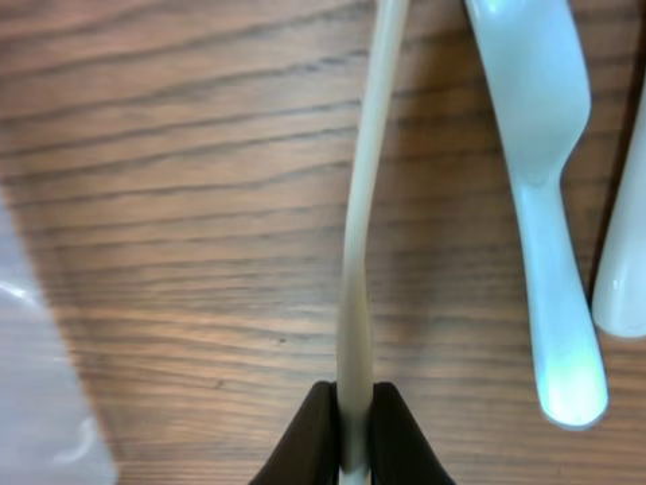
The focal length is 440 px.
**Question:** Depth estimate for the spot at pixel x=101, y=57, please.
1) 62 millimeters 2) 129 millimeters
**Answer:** 2) 129 millimeters

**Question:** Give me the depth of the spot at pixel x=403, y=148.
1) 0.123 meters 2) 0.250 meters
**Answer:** 1) 0.123 meters

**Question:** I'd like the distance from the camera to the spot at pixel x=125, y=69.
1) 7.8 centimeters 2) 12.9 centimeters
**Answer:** 2) 12.9 centimeters

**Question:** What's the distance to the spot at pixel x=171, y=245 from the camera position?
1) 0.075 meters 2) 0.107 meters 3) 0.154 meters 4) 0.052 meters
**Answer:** 3) 0.154 meters

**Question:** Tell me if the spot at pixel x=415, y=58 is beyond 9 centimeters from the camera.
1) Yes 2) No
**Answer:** 1) Yes

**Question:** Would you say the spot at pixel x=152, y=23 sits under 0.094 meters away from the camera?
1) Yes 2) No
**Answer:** 2) No

